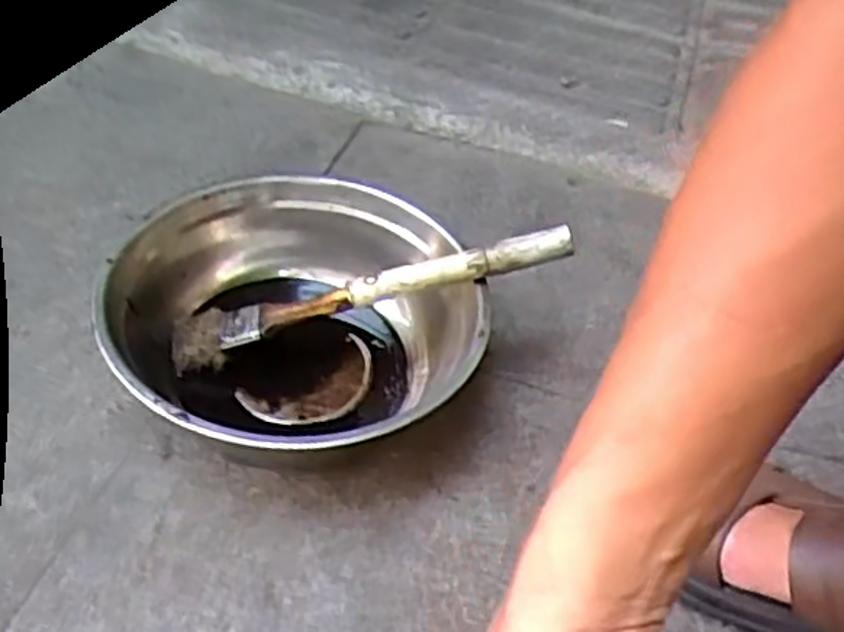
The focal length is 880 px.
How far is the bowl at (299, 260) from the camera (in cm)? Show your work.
Edges: (93, 312), (491, 312)
Physical size across the view ≈ 27.5 cm
Size in pixels = 491 − 93 = 398 px
Distance from the camera = focal length × physical size ÷ size in pixels = 880 × 27.5 ÷ 398 = 60.8 cm
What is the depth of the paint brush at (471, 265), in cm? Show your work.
Edges: (171, 349), (573, 249)
Physical size across the view ≈ 28.5 cm
Size in pixels = √((573 − 171)² + (349 − 249)²) = 414 px
Distance from the camera = focal length × physical size ÷ size in pixels = 880 × 28.5 ÷ 414 = 60.6 cm
